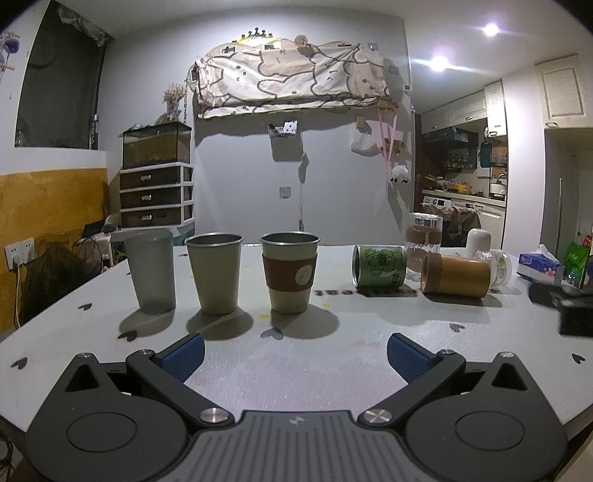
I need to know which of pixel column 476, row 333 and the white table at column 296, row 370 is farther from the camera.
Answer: Pixel column 476, row 333
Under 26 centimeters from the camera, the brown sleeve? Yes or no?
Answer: No
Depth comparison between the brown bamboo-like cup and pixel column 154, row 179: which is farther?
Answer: Pixel column 154, row 179
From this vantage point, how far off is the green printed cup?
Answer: Around 43.9 centimeters
